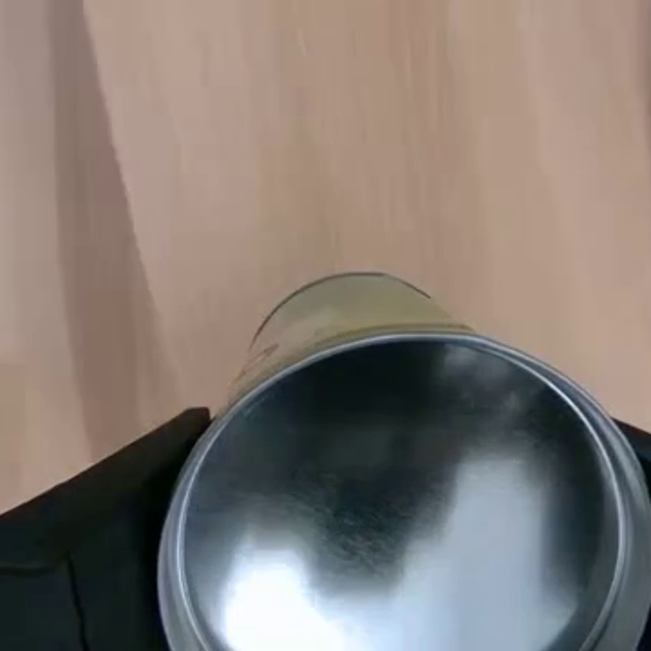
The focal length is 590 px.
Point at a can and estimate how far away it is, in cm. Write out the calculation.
Position in the image: (409, 512)
Opposite edges: (187, 462), (635, 462)
Span in the image = 635 - 187 = 448 px
True span: about 6.5 cm
Distance from the camera = focal length * true span / span in the image = 590 * 6.5 / 448 = 8.6 cm
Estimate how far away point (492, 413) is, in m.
0.08
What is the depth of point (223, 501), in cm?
8.2
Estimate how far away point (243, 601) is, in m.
0.08
